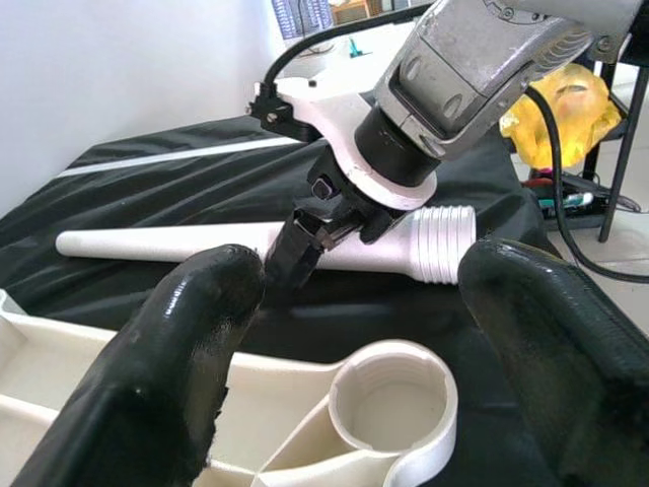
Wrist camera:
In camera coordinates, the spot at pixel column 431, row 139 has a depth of 18.8 cm.
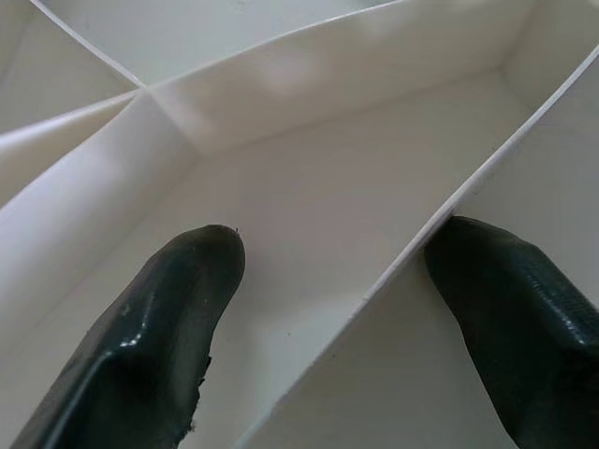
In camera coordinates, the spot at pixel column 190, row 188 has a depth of 12.3 cm.
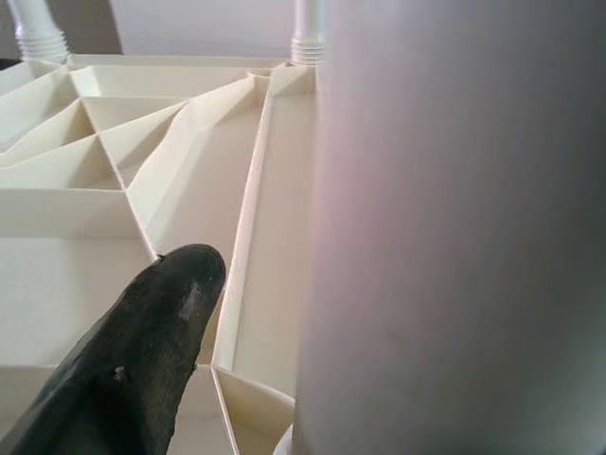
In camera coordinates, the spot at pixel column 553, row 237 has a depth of 6.8 cm.
